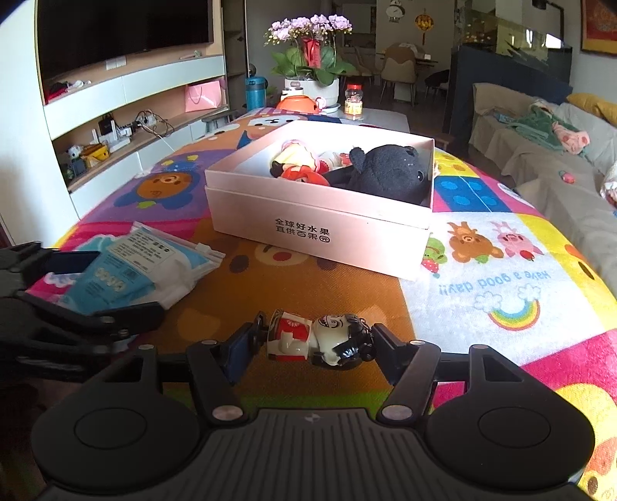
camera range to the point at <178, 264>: 0.19 m
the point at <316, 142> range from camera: 0.36 m
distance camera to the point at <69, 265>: 0.17 m
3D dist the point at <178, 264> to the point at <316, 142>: 0.25 m
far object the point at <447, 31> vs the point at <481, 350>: the point at <447, 31>
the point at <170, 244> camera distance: 0.20 m
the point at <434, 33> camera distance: 3.41 m
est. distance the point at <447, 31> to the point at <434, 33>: 0.25 m
